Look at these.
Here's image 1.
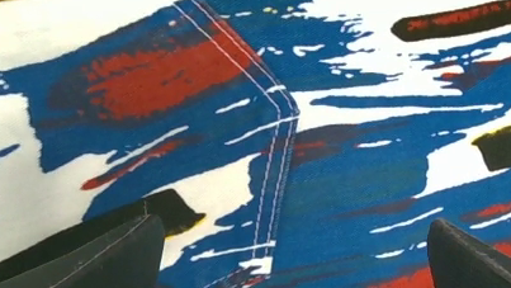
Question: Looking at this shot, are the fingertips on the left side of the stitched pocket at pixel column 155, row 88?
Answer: No

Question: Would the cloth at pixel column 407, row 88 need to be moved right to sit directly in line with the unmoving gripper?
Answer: No

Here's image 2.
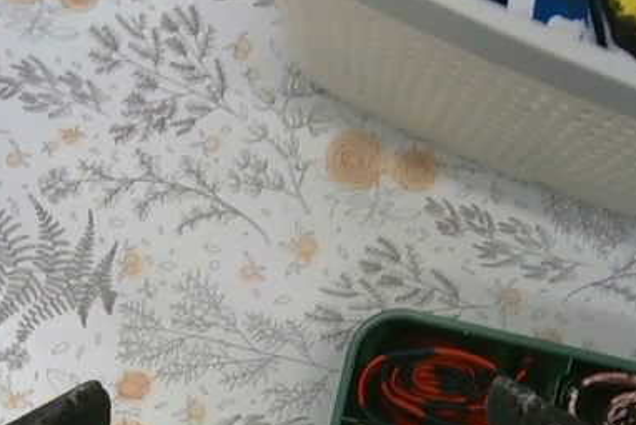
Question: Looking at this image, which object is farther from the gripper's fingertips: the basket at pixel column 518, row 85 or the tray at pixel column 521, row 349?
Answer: The tray

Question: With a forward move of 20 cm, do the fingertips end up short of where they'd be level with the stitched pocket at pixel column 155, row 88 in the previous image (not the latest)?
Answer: No

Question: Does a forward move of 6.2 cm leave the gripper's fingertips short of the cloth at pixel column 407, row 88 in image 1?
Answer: Yes

